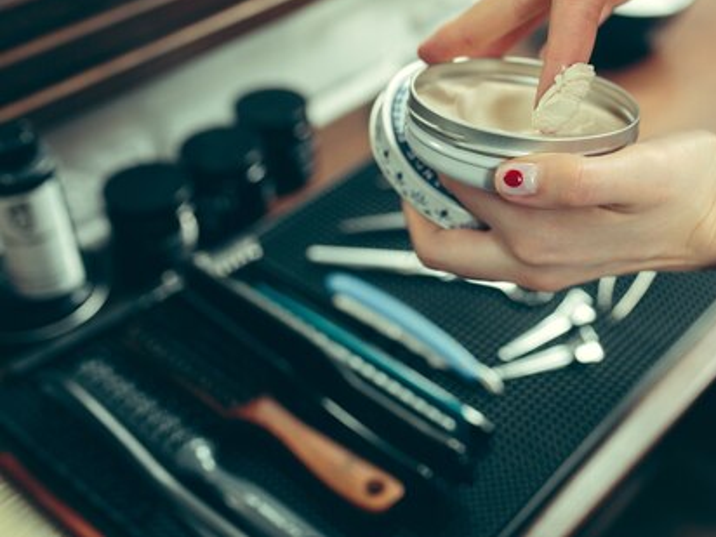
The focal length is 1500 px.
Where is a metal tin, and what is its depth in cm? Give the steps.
Pixel: (471, 145)
Edges: (374, 148), (635, 110)
Apparent size = sqrt((635 - 374)^2 + (148 - 110)^2) = 264 px
Real size ≈ 10.0 cm
Depth = focal length * real size / apparent size = 1500 * 10.0 / 264 = 56.8 cm
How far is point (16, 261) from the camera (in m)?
0.692
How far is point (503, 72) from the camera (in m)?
0.614
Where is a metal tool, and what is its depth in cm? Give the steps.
Pixel: (412, 268)
Edges: (308, 247), (553, 298)
Apparent size = sqrt((553 - 308)^2 + (298 - 247)^2) = 250 px
Real size ≈ 12.5 cm
Depth = focal length * real size / apparent size = 1500 * 12.5 / 250 = 75.0 cm
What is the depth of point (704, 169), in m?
0.585
